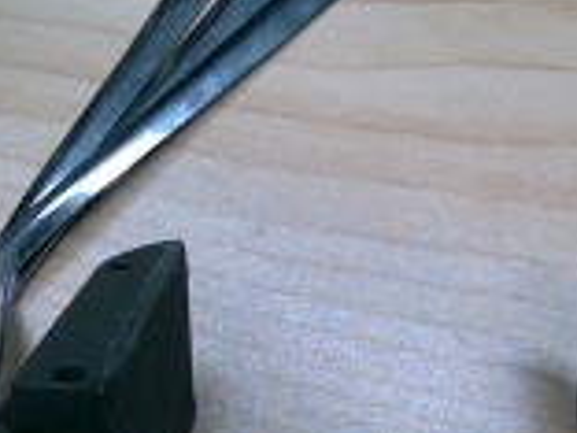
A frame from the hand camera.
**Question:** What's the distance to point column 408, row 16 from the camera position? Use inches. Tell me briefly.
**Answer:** About 5.7 inches from the camera.

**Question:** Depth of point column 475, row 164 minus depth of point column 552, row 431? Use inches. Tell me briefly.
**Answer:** Just about 1.0 inches.

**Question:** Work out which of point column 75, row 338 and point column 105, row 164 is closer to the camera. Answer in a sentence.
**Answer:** Point column 75, row 338 is in front.

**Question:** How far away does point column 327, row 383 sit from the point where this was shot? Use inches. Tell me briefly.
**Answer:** Looks like 4.2 inches.

